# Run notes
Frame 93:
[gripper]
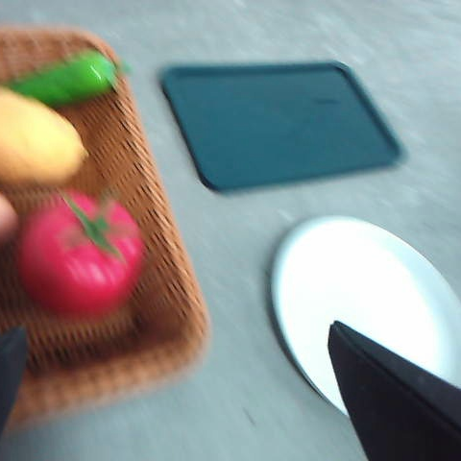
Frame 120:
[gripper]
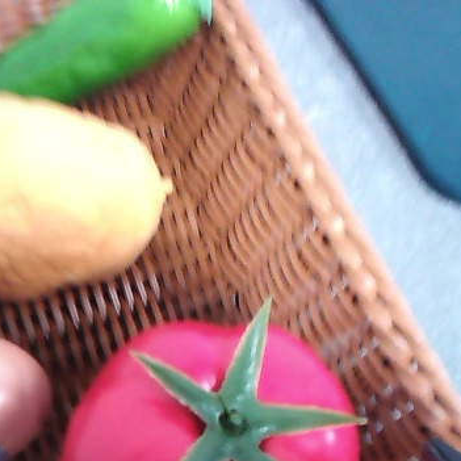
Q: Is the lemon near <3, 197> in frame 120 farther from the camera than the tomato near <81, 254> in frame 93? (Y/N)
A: N.
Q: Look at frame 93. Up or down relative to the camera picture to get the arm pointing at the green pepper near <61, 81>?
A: up
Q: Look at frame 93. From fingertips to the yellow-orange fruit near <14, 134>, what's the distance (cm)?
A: 24.0
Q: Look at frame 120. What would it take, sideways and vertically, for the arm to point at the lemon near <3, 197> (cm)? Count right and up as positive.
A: -6.3, 4.2
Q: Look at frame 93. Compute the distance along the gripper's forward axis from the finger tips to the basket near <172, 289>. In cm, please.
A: 16.1
